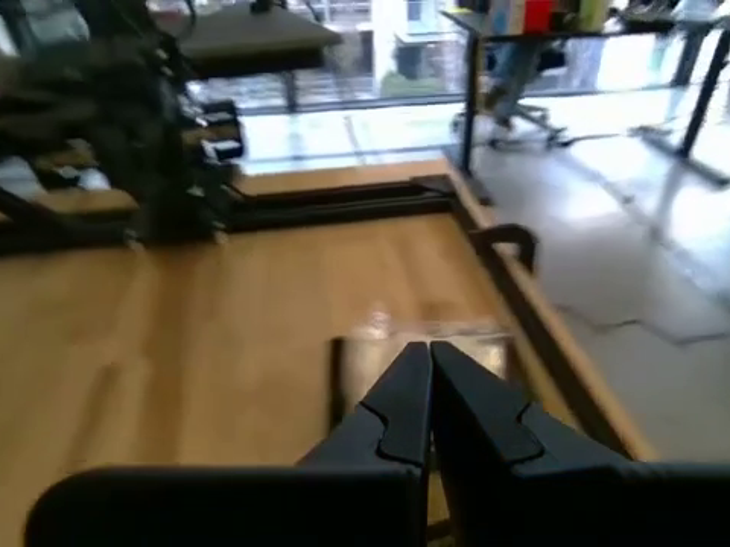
Q: Depth to pixel (x=682, y=403), please.
A: 1.43 m
Q: Depth to pixel (x=143, y=351), please.
A: 0.49 m
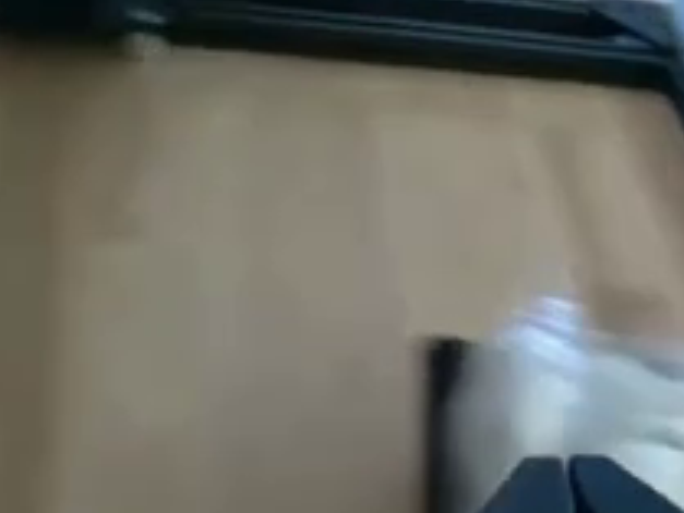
Q: Depth to pixel (x=4, y=338), please.
A: 0.44 m
Q: Depth to pixel (x=374, y=44), please.
A: 0.64 m
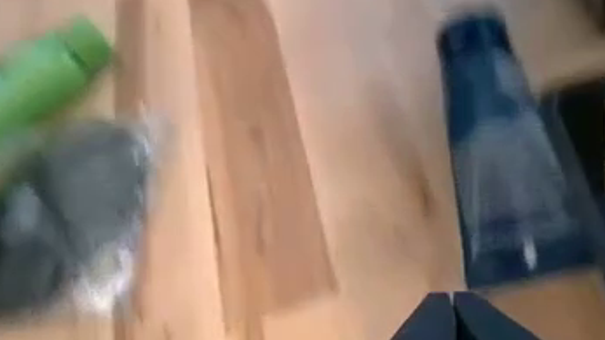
Q: Depth to pixel (x=33, y=100), please.
A: 0.30 m
Q: Depth to pixel (x=487, y=7), please.
A: 0.25 m
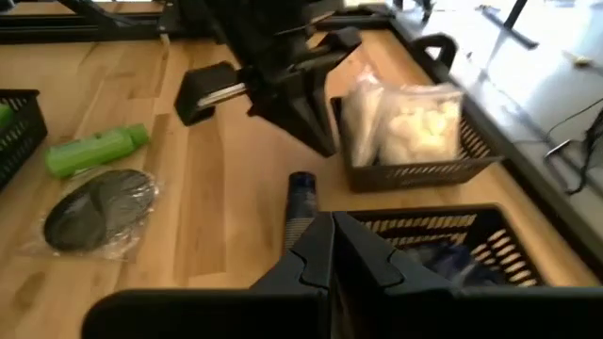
Q: Depth to pixel (x=472, y=24), please.
A: 2.80 m
Q: Depth to pixel (x=52, y=298), please.
A: 0.24 m
